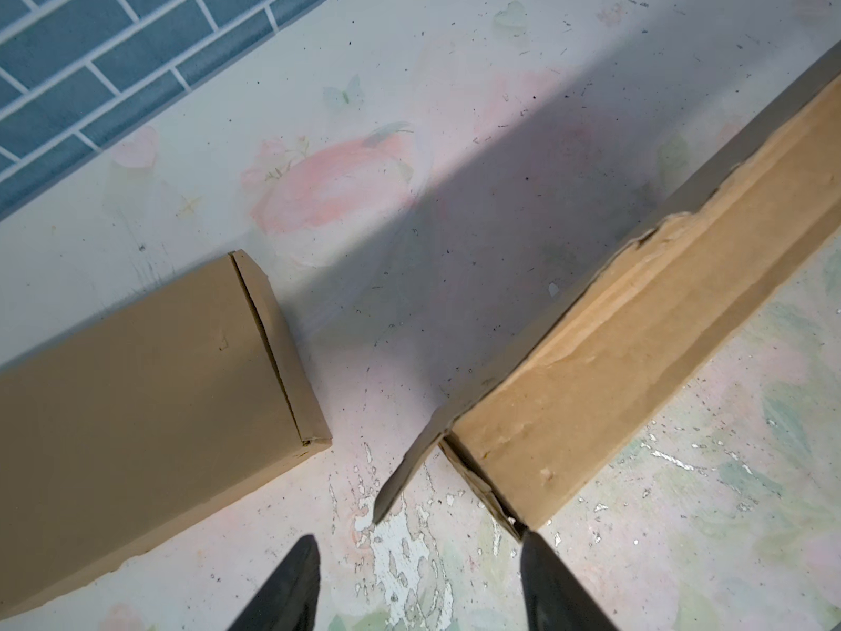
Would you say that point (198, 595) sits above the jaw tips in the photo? No.
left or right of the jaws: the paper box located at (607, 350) Right.
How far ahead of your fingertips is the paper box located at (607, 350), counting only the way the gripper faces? 6.7 centimetres.
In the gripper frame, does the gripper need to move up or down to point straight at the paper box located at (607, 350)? Up.
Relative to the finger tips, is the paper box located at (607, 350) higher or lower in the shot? Higher.
